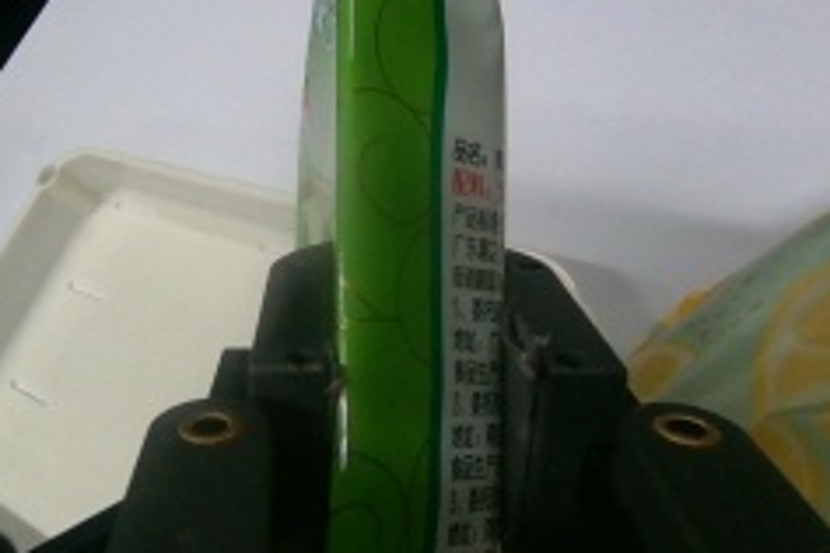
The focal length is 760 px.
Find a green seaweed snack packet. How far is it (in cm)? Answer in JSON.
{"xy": [404, 89], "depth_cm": 7.9}
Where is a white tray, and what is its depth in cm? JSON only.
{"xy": [113, 299], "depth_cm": 42.4}
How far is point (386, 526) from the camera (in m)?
0.079
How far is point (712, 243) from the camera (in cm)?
29.8
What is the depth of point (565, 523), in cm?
8.0
